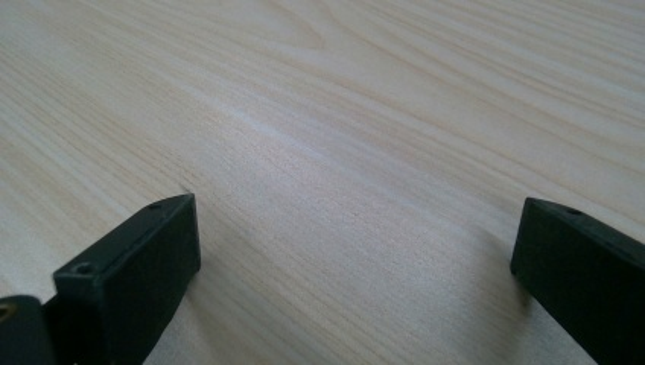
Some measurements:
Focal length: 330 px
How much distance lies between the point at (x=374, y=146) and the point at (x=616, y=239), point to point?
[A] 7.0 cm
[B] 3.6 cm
[A] 7.0 cm
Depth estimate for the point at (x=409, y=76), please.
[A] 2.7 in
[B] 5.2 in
[B] 5.2 in
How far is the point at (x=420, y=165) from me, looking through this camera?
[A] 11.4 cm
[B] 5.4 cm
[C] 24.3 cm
[A] 11.4 cm
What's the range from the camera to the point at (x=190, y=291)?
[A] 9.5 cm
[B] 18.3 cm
[A] 9.5 cm
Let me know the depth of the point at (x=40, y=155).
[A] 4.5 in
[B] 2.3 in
[A] 4.5 in
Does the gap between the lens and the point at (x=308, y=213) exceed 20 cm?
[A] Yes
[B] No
[B] No
